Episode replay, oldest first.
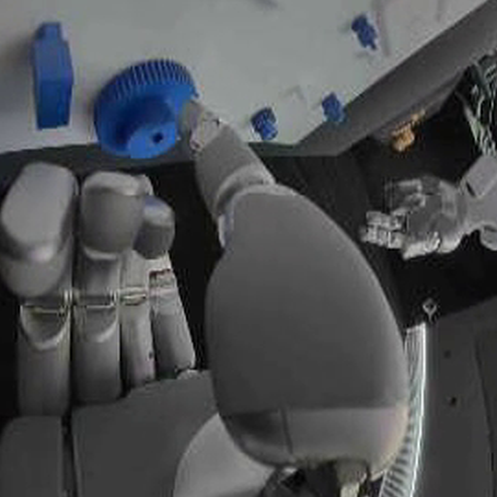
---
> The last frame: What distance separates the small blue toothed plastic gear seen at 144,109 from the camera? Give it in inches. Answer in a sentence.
I'd say 4.3 inches.
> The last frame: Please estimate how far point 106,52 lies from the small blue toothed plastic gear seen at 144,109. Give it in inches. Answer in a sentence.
The distance is about 1.2 inches.
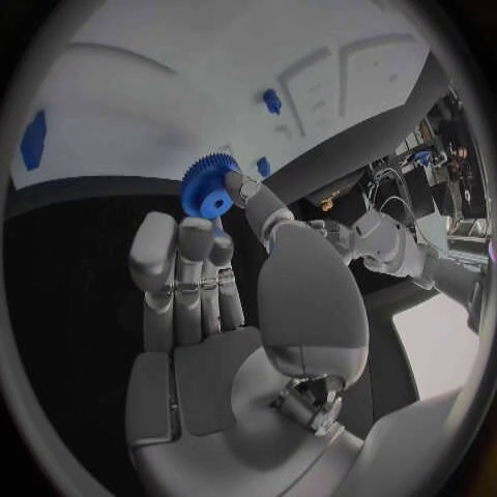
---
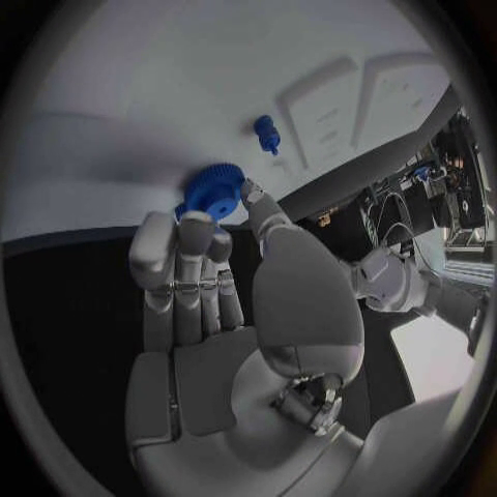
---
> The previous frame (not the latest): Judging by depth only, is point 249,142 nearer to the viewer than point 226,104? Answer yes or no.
no
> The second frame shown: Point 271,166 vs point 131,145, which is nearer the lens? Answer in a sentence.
The closer one is point 131,145.
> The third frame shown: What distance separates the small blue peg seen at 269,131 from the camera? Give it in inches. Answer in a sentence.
I'd say 3.0 inches.
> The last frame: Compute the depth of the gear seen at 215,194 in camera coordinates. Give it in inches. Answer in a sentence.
It's roughly 4.5 inches from the lens.
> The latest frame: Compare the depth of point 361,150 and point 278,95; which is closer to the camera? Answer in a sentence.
Pretty sure it's point 278,95.
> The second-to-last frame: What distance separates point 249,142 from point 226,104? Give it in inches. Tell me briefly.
Just about 2.7 inches.
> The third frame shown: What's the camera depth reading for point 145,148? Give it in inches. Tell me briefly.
Estimated at 2.5 inches.
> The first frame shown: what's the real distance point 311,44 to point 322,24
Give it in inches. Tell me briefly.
Estimated: 0.7 inches.
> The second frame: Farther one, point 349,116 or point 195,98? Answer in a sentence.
That's point 349,116.
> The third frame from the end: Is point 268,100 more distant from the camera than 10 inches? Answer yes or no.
no
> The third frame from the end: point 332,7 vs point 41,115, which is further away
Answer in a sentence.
Point 332,7 is the more distant one.
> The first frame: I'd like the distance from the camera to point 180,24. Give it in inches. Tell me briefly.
3.8 inches or so.
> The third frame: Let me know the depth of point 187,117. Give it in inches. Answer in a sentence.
I'd say 2.4 inches.
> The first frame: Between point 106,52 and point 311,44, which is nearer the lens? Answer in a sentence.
That's point 106,52.
